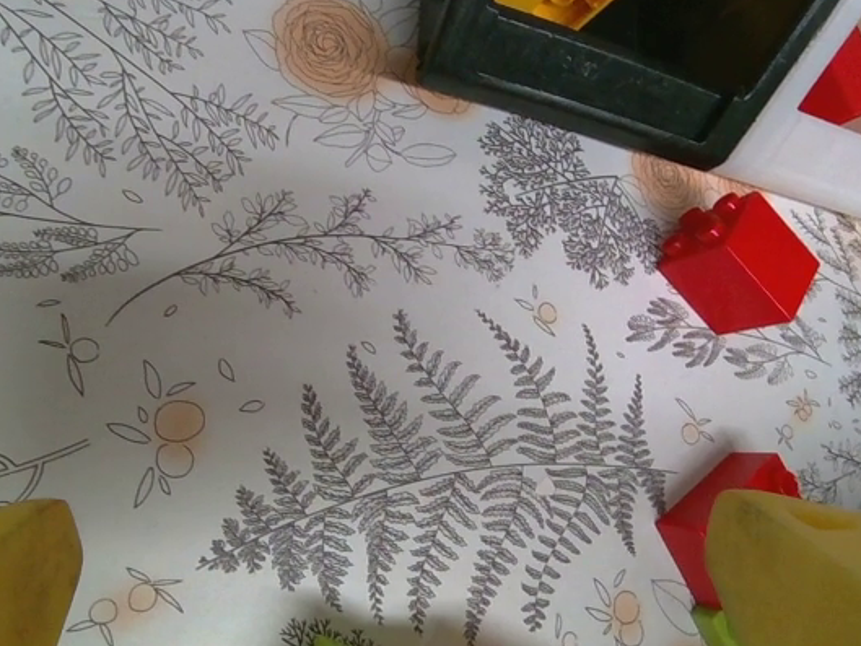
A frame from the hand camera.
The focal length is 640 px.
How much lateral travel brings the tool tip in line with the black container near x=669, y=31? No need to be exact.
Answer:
11 cm right
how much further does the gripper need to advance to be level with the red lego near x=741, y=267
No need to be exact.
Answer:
13 cm
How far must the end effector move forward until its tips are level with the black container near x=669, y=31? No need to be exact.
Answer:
20 cm
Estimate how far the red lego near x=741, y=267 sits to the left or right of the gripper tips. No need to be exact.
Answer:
12 cm right
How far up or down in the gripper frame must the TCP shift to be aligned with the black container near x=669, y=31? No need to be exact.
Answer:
6 cm up
